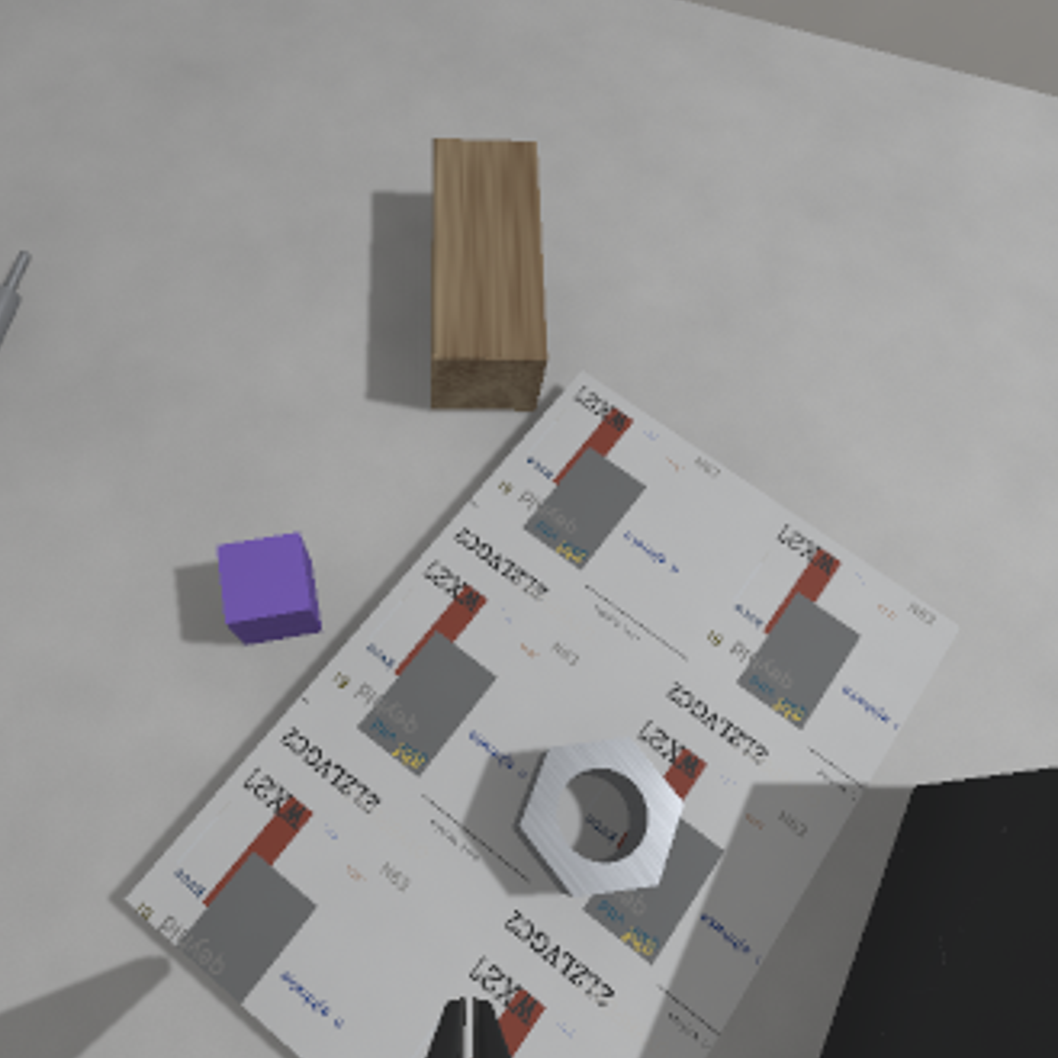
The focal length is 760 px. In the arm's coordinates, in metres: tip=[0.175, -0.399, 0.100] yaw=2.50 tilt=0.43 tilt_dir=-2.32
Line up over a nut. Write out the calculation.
Nut: pixel (641, 811)
Spot straight below the gripper: (452, 943)
Gap right in the image ≈ 0.051 m
Gap up in the image ≈ 0.035 m
Image right, in the arm's axes = (cos(yaw), sin(yaw)) = (cos(2.50), sin(2.50)) = (-0.801, 0.598)
Image up, in the arm's axes = (-sin(yaw), cos(yaw)) = (-0.598, -0.801)
Move = gap right × image right + gap up × image up = 0.051 × (-0.801, 0.598) + 0.035 × (-0.598, -0.801) = (-0.062, 0.002) m
New position = tip + move = (0.175, -0.399) + (-0.062, 0.002) = (0.113, -0.397) m
Length of the move = √((-0.062)² + 0.002²) = 0.062 m
Already lined up (within 0.02 m)? 0.062 ≥ 0.02, so no
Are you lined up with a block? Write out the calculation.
Block: pixel (268, 590)
Spot straight below the gripper: (452, 943)
Gap right in the image ≈ -0.055 m
Gap up in the image ≈ 0.097 m
Image right, in the arm's axes = (cos(yaw), sin(yaw)) = (cos(2.50), sin(2.50)) = (-0.801, 0.598)
Image up, in the arm's axes = (-sin(yaw), cos(yaw)) = (-0.598, -0.801)
Move = gap right × image right + gap up × image up = -0.055 × (-0.801, 0.598) + 0.097 × (-0.598, -0.801) = (-0.014, -0.111) m
New position = tip + move = (0.175, -0.399) + (-0.014, -0.111) = (0.161, -0.510) m
Length of the move = √((-0.014)² + (-0.111)²) = 0.112 m
Lined up (within 0.02 m)? 0.112 ≥ 0.02, so no
